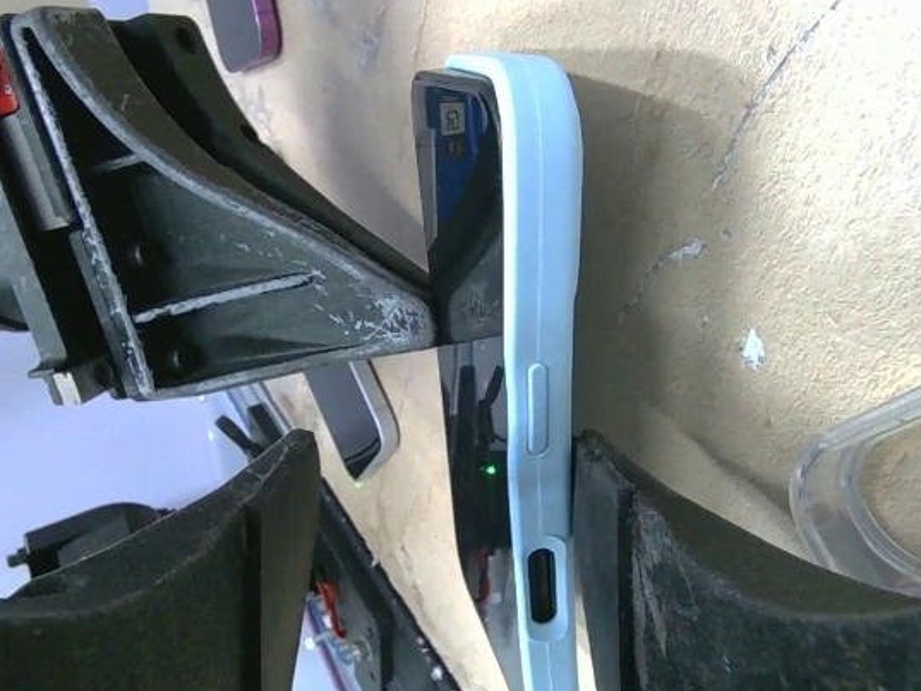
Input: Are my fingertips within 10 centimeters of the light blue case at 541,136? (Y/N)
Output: Y
